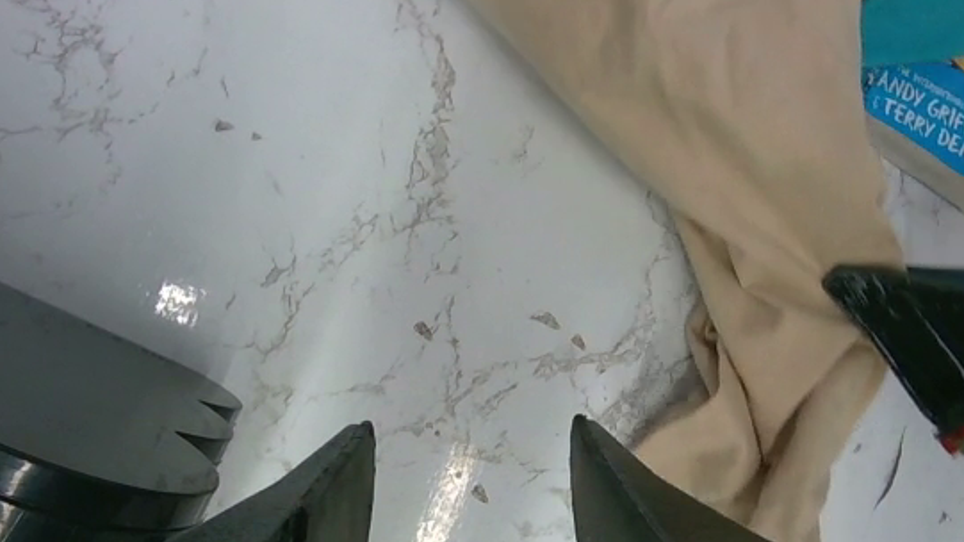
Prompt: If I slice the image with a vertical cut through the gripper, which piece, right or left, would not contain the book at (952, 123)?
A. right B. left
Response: B

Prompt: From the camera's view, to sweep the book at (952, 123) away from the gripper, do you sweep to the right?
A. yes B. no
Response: A

